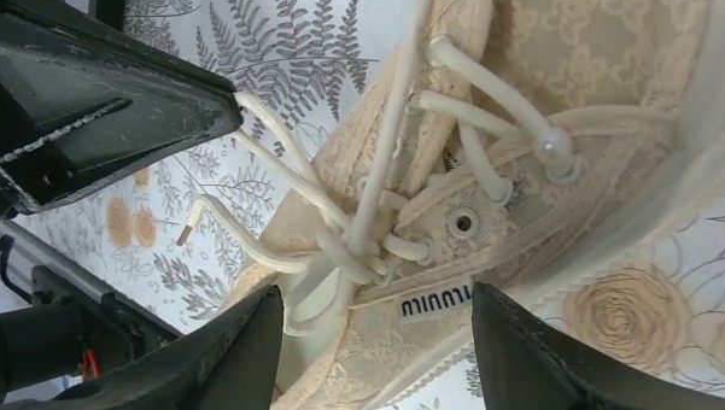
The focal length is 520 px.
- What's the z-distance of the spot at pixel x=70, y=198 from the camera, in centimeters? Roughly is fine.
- 20 cm
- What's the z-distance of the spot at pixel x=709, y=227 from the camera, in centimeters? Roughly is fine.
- 15 cm
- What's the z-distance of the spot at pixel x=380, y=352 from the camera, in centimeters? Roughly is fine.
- 17 cm
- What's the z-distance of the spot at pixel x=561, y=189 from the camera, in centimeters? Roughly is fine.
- 13 cm
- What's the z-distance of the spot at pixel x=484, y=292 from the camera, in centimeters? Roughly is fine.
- 13 cm
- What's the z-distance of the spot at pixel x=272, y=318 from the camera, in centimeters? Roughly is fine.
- 13 cm
